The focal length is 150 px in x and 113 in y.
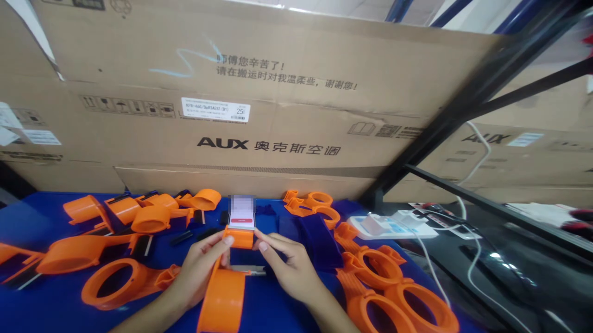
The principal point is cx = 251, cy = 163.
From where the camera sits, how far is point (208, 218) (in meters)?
0.429

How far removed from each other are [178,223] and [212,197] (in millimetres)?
123

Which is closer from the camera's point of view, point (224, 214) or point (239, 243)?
point (239, 243)

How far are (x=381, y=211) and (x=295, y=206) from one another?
13.38 inches

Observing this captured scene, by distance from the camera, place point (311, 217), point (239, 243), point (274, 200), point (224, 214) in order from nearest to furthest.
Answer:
point (239, 243) → point (311, 217) → point (224, 214) → point (274, 200)

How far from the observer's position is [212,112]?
32.8cm

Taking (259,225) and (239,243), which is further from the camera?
(259,225)

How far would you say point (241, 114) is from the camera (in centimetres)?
33.4

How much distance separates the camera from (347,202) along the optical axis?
1.874ft

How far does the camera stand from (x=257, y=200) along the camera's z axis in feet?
1.638

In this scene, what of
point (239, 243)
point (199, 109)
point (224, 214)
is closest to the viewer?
point (239, 243)

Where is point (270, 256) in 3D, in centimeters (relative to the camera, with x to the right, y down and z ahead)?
(3.2, 20.5, 24.5)

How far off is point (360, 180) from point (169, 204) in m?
0.611

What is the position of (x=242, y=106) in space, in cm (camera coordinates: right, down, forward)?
(-2.0, -16.3, 32.3)

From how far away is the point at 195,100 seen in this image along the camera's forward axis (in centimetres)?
31.2

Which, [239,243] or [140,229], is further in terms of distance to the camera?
[140,229]

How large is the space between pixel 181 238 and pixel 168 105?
0.410 meters

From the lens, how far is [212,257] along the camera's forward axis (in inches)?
9.35

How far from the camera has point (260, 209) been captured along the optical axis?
0.471 meters

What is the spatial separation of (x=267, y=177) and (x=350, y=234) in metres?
0.299

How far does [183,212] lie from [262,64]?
1.648ft

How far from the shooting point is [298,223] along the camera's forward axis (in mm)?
432

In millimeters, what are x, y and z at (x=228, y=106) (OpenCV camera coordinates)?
(-50, -162, 322)
